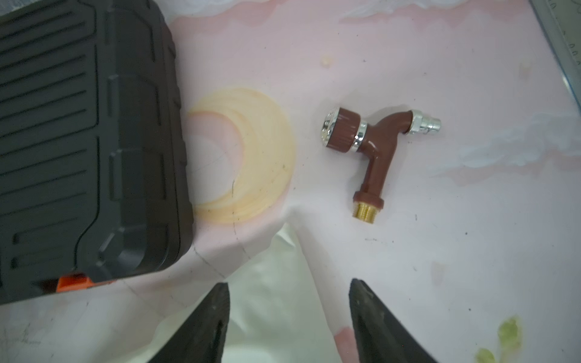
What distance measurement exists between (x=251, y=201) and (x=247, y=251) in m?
0.049

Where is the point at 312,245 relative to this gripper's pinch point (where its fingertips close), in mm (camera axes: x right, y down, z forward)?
(24, 14, 111)

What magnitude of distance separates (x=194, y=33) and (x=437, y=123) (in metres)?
0.307

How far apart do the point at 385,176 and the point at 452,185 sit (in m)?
0.071

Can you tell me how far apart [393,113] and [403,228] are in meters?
0.112

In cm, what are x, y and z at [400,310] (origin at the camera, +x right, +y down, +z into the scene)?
(10.4, 11.5, 18.7)

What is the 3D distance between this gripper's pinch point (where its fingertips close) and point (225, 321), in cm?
3.1

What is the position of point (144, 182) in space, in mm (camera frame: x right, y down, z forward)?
(-119, 4, 169)

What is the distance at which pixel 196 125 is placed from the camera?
24.8 centimetres

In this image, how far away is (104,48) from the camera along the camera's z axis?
18.4 cm

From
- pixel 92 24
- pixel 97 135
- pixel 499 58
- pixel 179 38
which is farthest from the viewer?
pixel 179 38

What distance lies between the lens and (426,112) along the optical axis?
0.700ft

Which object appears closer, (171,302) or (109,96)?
(109,96)

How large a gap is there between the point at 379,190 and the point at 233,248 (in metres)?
0.158

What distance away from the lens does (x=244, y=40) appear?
25.8 centimetres

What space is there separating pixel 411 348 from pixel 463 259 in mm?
180

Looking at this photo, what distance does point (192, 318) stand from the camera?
7.0 centimetres

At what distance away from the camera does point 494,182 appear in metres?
0.194

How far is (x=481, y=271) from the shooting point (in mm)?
184

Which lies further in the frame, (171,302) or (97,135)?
(171,302)

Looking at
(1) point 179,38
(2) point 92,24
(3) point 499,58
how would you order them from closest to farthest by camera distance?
(2) point 92,24
(3) point 499,58
(1) point 179,38

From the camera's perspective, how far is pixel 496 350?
6.82 inches

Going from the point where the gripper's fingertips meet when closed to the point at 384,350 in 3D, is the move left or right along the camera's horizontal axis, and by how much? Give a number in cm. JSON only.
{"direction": "right", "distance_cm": 3.0}

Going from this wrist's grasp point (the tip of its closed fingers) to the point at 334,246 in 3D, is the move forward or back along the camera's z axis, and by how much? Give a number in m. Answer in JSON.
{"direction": "forward", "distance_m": 0.108}

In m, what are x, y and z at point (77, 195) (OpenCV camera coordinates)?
(-0.169, 0.014, 0.163)

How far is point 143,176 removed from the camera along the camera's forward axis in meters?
0.169

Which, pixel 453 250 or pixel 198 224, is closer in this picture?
pixel 453 250
